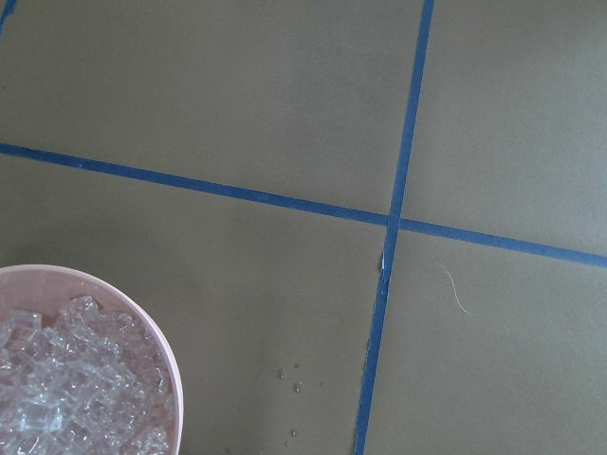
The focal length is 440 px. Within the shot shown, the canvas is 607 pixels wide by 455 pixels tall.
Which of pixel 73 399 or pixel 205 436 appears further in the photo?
pixel 205 436

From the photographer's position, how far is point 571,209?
1.325 ft

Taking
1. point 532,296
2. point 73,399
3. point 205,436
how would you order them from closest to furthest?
1. point 73,399
2. point 205,436
3. point 532,296

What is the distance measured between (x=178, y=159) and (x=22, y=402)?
0.734 feet

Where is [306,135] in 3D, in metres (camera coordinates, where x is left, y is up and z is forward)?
(-0.002, 0.085, 0.410)

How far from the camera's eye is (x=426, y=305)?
1.265 feet

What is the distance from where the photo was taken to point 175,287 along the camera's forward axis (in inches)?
15.11

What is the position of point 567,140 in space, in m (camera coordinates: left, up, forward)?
(-0.249, 0.081, 0.415)

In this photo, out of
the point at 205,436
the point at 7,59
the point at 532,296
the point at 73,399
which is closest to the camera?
the point at 73,399

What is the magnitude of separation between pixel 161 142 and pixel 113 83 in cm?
7.6

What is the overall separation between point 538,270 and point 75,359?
393mm

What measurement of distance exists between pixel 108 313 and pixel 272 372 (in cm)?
14.1

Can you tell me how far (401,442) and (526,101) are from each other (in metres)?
0.333

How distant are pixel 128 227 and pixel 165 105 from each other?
11.9 centimetres

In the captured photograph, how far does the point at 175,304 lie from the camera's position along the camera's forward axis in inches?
15.01

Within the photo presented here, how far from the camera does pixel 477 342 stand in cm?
38.1

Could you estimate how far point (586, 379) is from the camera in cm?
37.9

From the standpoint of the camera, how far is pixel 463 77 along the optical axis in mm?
424

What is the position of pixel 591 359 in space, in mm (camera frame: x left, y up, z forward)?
(-250, -117, 382)

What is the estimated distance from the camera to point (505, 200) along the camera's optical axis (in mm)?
404

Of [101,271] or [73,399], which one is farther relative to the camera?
[101,271]

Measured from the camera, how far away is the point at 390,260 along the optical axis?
392 mm

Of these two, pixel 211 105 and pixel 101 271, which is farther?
pixel 211 105
